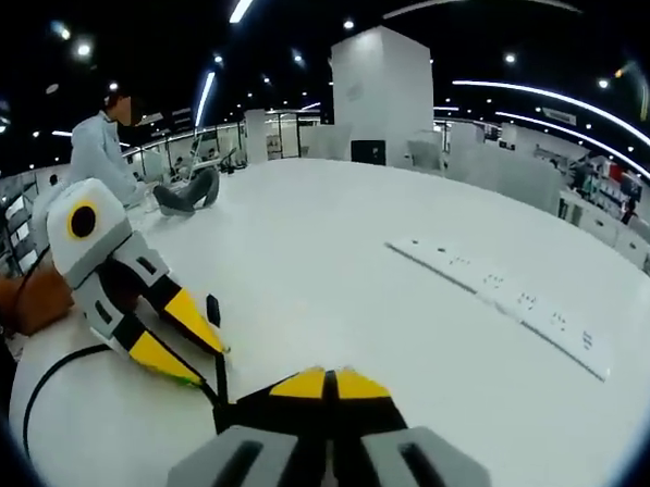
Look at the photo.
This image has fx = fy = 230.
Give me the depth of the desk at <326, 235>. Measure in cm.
Approximately 31.1 cm
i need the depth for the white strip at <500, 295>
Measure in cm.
Approximately 17.0 cm
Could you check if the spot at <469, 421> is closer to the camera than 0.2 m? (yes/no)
Yes
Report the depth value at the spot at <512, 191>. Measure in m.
Approximately 0.640 m
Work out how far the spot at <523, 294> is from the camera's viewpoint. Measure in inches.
Approximately 6.6 in
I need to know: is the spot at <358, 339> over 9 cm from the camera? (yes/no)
Yes
